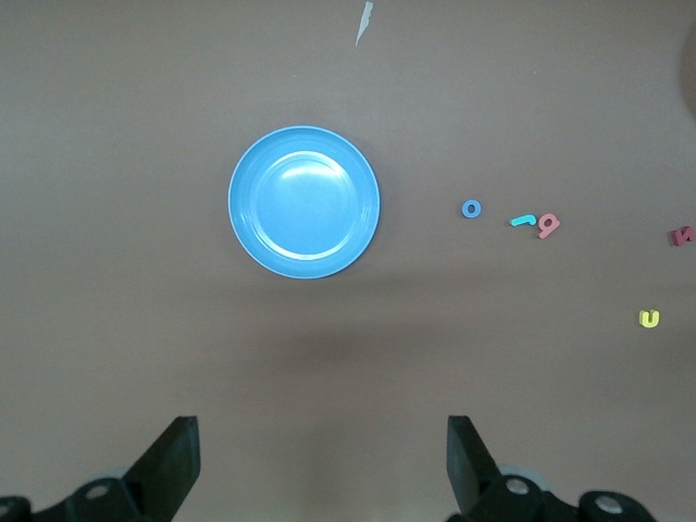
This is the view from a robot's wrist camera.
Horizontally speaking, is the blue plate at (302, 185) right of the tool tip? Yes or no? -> no
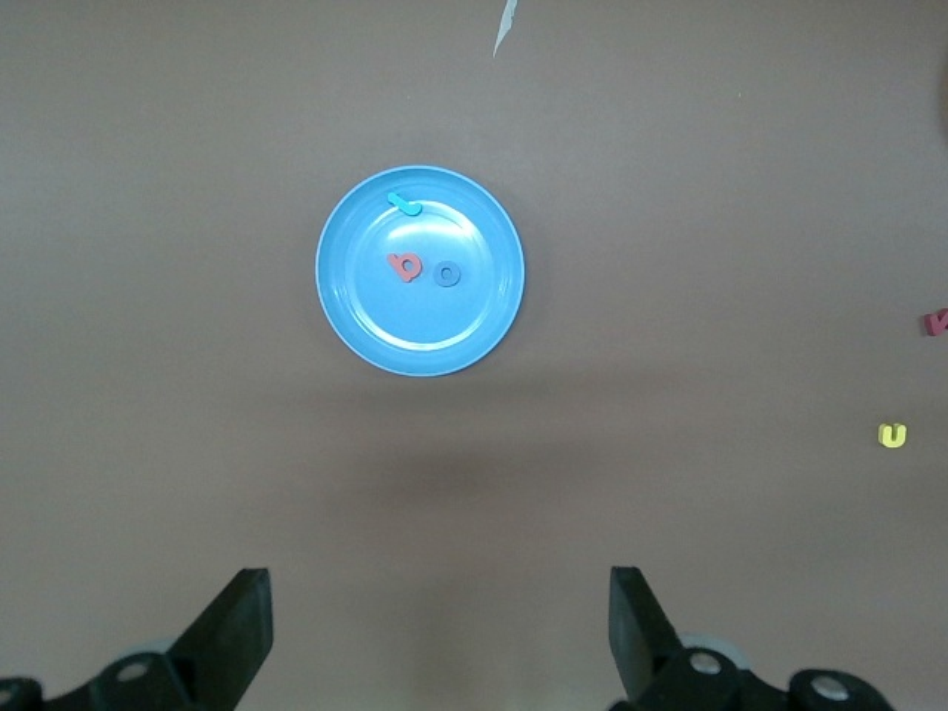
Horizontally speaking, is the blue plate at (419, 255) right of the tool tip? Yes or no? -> no
